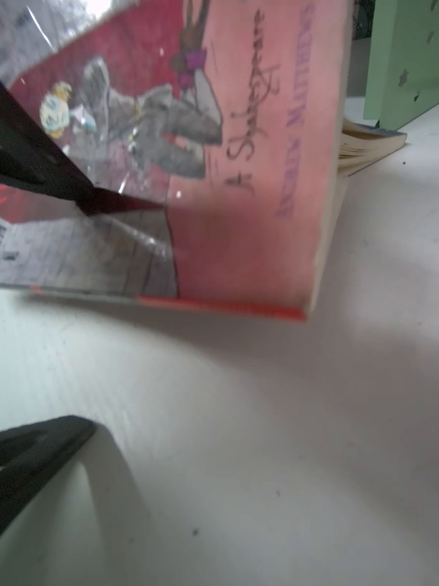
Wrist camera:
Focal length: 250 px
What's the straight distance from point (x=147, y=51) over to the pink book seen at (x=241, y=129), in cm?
Just about 5 centimetres.
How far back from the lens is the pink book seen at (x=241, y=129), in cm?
8 centimetres or so.
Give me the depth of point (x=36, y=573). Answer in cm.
7 centimetres from the camera.
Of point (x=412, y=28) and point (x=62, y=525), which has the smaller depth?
It's point (x=62, y=525).
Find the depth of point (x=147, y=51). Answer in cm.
About 10 centimetres.
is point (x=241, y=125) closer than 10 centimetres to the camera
Yes.
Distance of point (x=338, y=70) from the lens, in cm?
Its depth is about 7 centimetres.
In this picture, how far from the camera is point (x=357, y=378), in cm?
It's 8 centimetres away.
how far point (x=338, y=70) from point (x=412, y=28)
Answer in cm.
Just about 16 centimetres.
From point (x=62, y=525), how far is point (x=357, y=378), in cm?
Somewhere around 10 centimetres.
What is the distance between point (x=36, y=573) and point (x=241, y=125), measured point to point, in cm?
approx 15 centimetres
